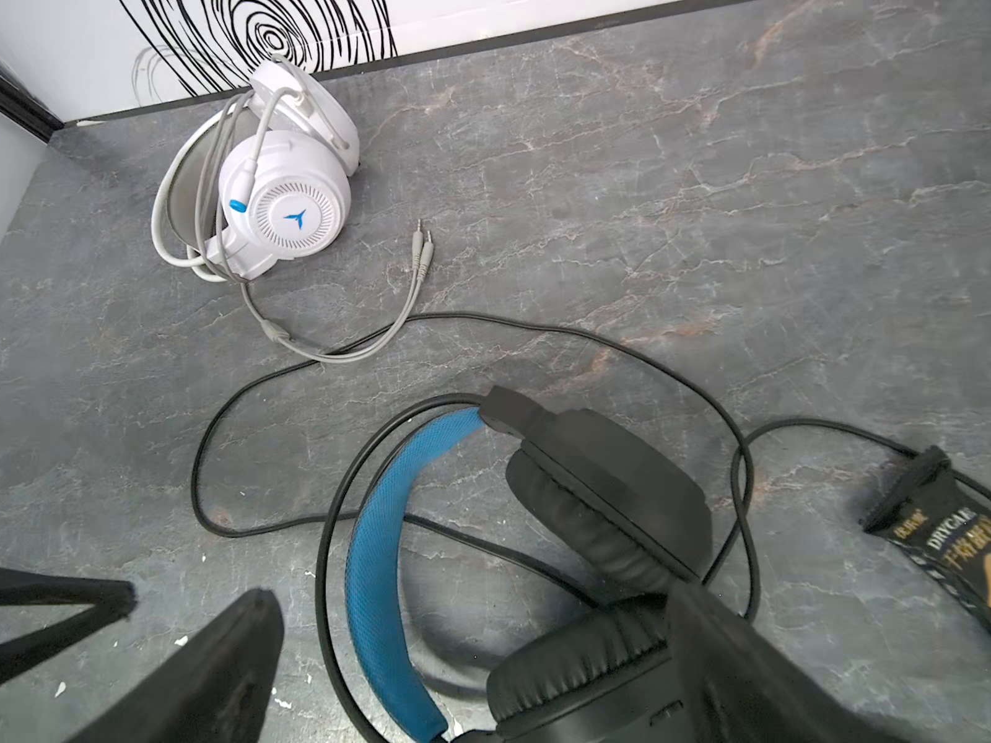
Depth relative to the camera, the dark snack packet at pixel <967, 563> vs the white headset at pixel <273, 187>: closer or farther? -> closer
To place the dark snack packet at pixel <967, 563> at the black headset at pixel <587, 685>, which direction across the image would it travel, left or right? -> left
jaws right of the white headset at pixel <273, 187>? -> yes
Compared with the black headset at pixel <587, 685>, is the dark snack packet at pixel <967, 563> down or up in the picture? -> up
If the robot picked up the white headset at pixel <273, 187> and carried it to the black headset at pixel <587, 685>, would that object end up farther from the camera or closer to it than where it started? -> closer
Against the white headset at pixel <273, 187>, is the dark snack packet at pixel <967, 563> down or up in the picture? -> down
